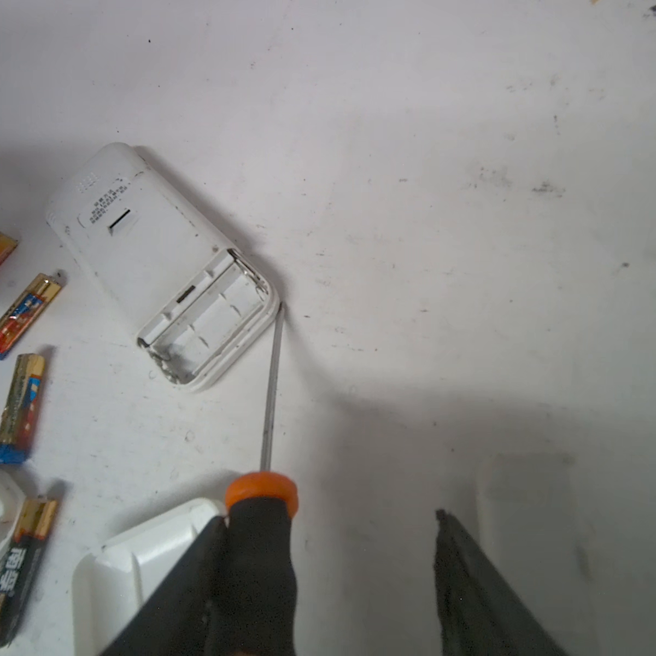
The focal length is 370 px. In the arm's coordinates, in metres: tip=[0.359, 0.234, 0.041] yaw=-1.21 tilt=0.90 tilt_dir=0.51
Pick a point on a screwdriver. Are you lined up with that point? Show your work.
Screwdriver: pixel (261, 545)
Spot straight below the gripper: (345, 524)
Offset right in the image ≈ -0.010 m
Offset up in the image ≈ -0.001 m
Image right, in the arm's axes = (cos(yaw), sin(yaw)) = (cos(-1.21), sin(-1.21)) = (0.353, -0.936)
Image up, in the arm's axes = (-sin(yaw), cos(yaw)) = (0.936, 0.353)
Move = offset right * image right + offset up * image up = -0.010 * (0.353, -0.936) + (-0.001) * (0.936, 0.353) = (-0.004, 0.009) m
New position = tip + move = (0.359, 0.234) + (-0.004, 0.009) = (0.355, 0.243) m
Distance to move = sqrt((-0.004)^2 + 0.009^2) = 0.010 m
Lined up (within 0.02 m)? 0.010 < 0.02, so yes
